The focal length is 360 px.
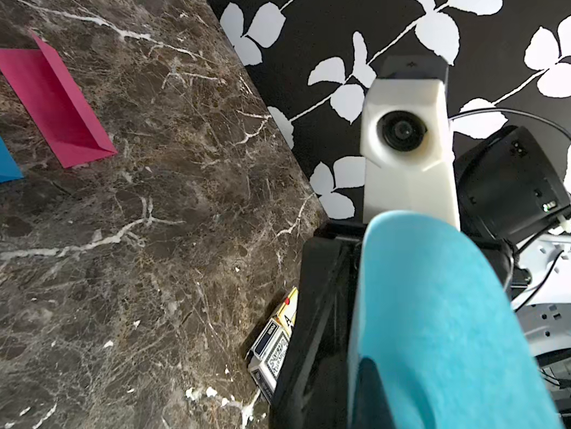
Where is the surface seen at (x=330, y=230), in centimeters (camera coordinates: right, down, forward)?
(2.1, 0.6, 16.2)

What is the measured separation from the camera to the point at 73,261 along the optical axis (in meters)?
0.356

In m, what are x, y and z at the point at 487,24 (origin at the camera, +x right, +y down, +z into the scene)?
(0.389, -0.344, 0.614)

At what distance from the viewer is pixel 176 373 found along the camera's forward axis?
1.273 feet

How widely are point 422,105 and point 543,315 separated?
1.308 ft

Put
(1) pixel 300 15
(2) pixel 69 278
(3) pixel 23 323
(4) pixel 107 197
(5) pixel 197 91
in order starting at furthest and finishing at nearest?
1. (1) pixel 300 15
2. (5) pixel 197 91
3. (4) pixel 107 197
4. (2) pixel 69 278
5. (3) pixel 23 323

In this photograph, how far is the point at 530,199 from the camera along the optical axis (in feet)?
0.638

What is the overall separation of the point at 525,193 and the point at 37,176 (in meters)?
0.388

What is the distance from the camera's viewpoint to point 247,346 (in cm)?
46.8

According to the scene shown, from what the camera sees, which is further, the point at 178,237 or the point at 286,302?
the point at 286,302

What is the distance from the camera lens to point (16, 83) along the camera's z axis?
377 mm

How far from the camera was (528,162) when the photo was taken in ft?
0.619

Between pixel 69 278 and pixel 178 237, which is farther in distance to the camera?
pixel 178 237

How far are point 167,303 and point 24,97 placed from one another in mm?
224

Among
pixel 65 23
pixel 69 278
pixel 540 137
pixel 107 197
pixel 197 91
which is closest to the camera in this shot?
pixel 69 278

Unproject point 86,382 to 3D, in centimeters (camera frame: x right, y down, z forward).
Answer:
(-14.5, 11.6, 32.9)

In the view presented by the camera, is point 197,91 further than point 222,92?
No

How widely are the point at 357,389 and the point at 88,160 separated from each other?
1.284ft

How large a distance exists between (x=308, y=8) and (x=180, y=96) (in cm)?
37.2

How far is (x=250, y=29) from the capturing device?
0.815 metres

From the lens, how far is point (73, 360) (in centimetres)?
32.8

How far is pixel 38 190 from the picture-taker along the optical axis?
35.7 centimetres

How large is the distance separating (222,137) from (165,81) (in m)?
0.110
